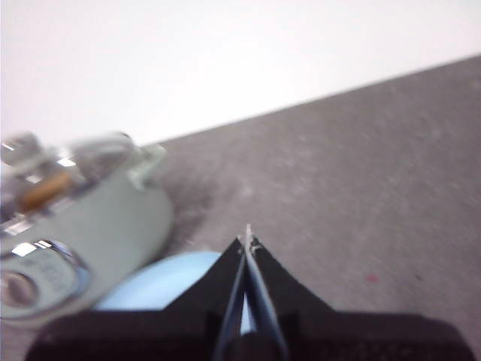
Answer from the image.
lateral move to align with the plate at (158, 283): left by 97 mm
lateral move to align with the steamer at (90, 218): left by 159 mm
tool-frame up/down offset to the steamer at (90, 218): down by 91 mm
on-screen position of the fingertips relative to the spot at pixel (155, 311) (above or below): above
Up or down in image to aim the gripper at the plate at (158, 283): down
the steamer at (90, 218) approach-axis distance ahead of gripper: 195 mm
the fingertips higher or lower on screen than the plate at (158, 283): higher
